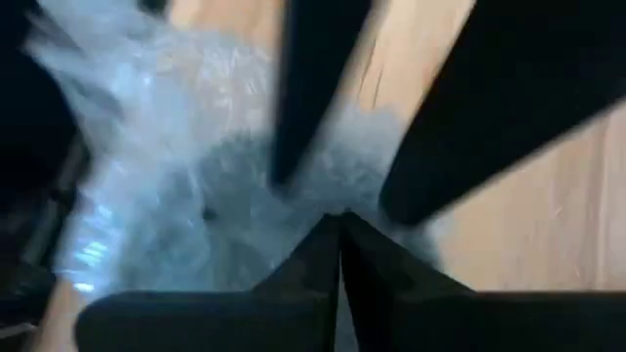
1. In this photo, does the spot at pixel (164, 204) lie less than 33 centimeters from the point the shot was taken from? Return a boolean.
True
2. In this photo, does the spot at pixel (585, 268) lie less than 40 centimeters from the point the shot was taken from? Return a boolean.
True
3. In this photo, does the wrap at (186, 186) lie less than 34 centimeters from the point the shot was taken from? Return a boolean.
True
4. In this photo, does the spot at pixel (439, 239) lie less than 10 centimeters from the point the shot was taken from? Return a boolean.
False
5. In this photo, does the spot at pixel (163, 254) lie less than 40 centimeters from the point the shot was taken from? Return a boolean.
True
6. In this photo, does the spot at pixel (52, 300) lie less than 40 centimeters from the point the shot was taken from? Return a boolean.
True
